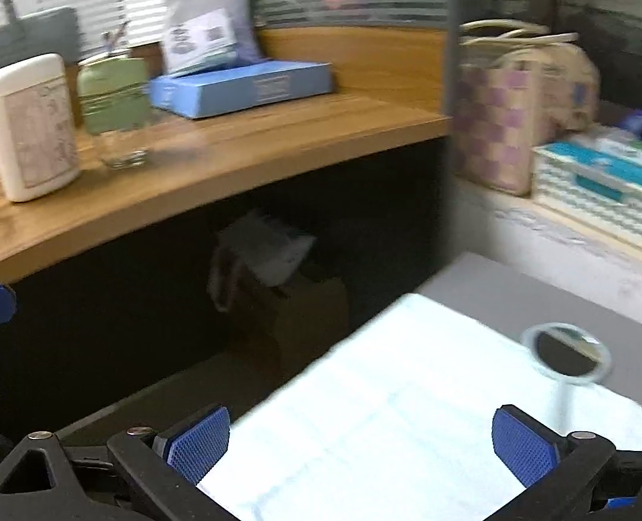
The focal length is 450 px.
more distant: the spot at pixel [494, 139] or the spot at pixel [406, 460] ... the spot at pixel [494, 139]
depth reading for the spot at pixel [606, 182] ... 477 mm
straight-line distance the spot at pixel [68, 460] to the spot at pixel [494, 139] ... 654 mm
